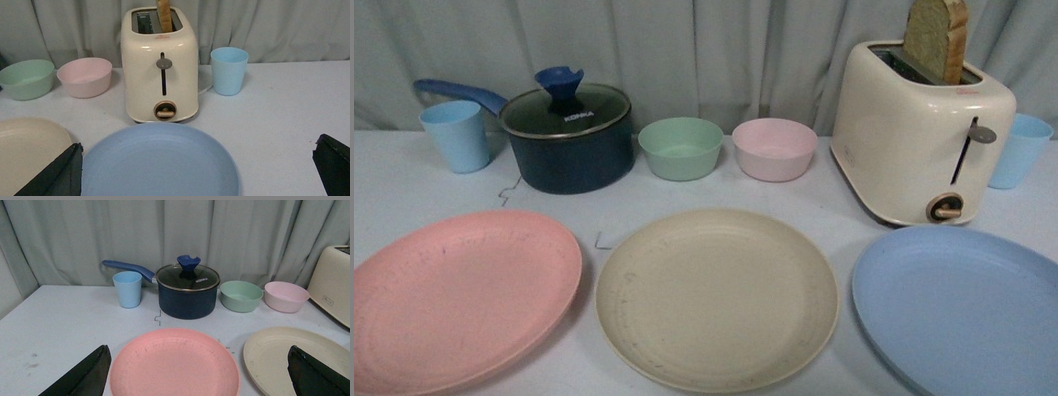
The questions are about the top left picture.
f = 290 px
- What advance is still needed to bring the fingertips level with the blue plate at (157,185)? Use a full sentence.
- The fingertips would draw even with the blue plate at (157,185) after a forward move of 191 mm.
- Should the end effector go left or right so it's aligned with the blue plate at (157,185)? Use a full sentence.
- The blue plate at (157,185) lies to the gripper's left.
